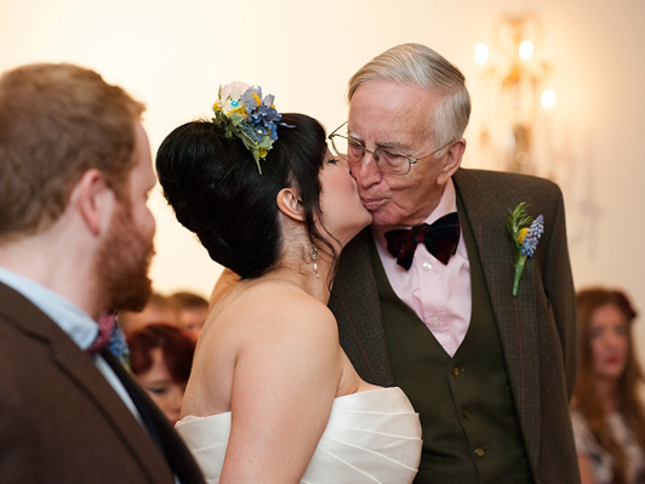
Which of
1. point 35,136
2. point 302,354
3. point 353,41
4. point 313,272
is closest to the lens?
point 35,136

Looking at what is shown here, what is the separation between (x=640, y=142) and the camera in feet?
17.5

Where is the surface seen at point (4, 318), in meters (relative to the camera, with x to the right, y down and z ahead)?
(-0.44, 0.11, 1.03)

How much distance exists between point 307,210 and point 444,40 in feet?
12.5

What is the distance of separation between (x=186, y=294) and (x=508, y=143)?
2.61 meters

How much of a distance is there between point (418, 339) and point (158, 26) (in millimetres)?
3670

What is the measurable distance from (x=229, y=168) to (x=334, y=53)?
3566 mm

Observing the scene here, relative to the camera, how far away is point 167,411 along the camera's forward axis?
12.2 feet

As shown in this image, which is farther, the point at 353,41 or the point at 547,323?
the point at 353,41

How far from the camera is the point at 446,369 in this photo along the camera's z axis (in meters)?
2.35

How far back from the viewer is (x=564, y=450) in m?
2.51

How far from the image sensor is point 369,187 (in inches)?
90.6

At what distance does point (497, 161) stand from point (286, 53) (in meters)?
1.74

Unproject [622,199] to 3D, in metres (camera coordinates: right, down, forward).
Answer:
(2.21, -0.31, 5.38)

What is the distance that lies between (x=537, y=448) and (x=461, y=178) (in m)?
0.95

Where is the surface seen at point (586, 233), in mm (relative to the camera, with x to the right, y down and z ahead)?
(1965, -63, 5453)

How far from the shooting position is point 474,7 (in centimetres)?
540

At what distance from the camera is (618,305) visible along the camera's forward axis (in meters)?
4.62

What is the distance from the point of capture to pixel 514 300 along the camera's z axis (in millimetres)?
2451

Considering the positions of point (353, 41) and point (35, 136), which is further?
point (353, 41)

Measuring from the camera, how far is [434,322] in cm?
240

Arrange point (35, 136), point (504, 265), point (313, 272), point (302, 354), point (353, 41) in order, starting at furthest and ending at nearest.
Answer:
point (353, 41) > point (504, 265) > point (313, 272) > point (302, 354) > point (35, 136)
